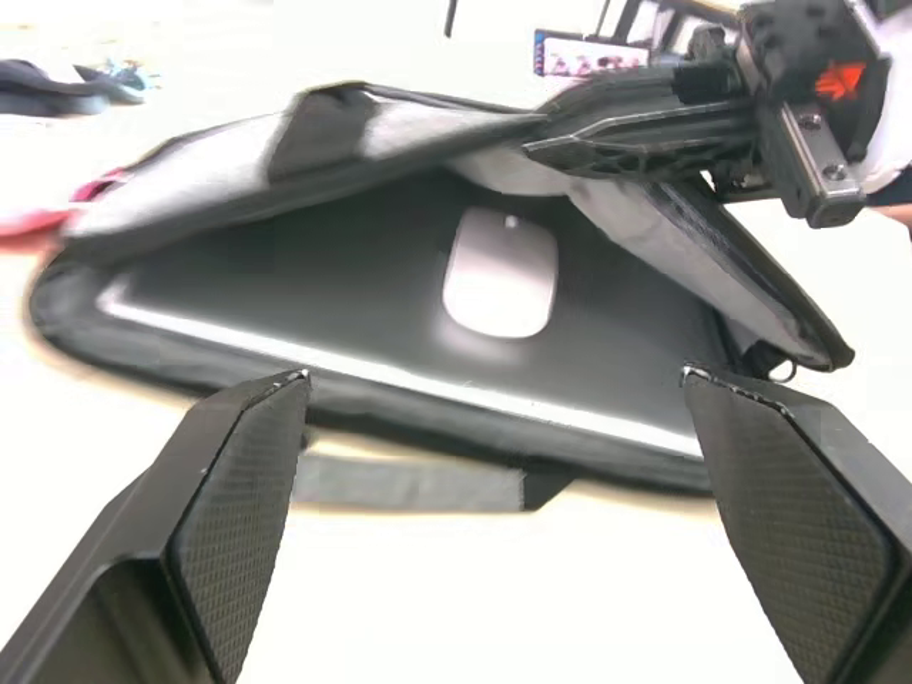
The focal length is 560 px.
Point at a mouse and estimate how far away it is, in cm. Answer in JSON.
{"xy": [499, 275], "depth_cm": 30.4}
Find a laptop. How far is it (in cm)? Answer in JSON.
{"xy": [429, 386], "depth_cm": 25.1}
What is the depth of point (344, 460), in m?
0.23
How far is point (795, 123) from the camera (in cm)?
18.8
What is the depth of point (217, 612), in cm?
6.6
